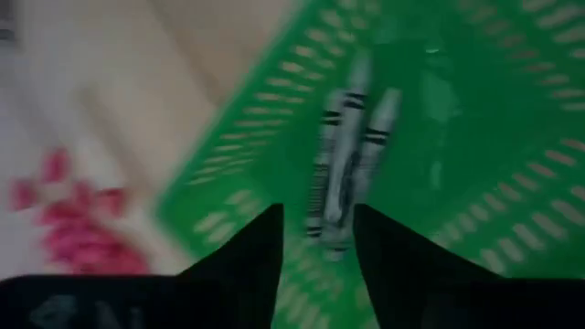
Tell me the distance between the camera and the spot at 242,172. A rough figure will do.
161 mm
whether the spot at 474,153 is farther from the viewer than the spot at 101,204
Nope
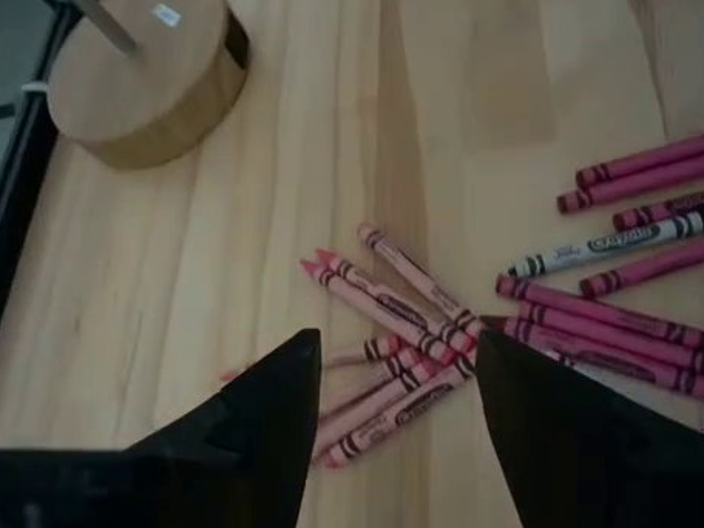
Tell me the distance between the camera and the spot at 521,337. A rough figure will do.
212 mm
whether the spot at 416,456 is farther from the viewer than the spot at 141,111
Nope
